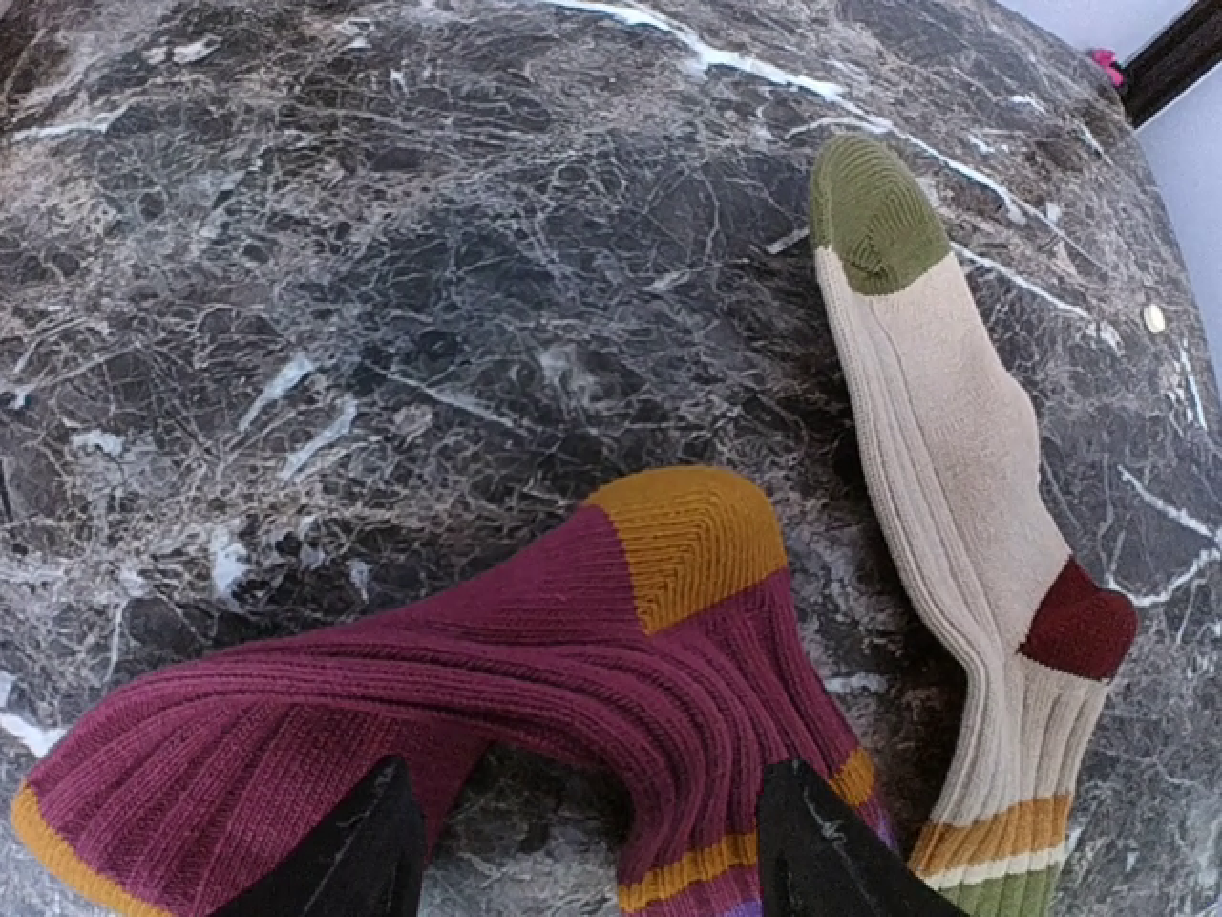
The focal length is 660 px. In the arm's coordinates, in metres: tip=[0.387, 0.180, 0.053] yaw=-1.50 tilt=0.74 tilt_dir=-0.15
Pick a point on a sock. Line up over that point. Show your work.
Sock: pixel (948, 438)
Going straight down, the gripper lands at: (573, 766)
Gap right in the picture ~ 0.103 m
Gap up in the picture ~ 0.074 m
Picture right, in the arm's axes = (cos(yaw), sin(yaw)) = (cos(-1.50), sin(-1.50)) = (0.071, -0.997)
Picture up, in the arm's axes = (-sin(yaw), cos(yaw)) = (0.997, 0.071)
Move = gap right * picture right + gap up * picture up = 0.103 * (0.071, -0.997) + 0.074 * (0.997, 0.071) = (0.081, -0.097) m
New position = tip + move = (0.387, 0.180) + (0.081, -0.097) = (0.468, 0.083) m
Length of the move = sqrt(0.081**2 + (-0.097)**2) = 0.126 m
Already lined up (within 0.02 m)? 0.126 >= 0.02, so no
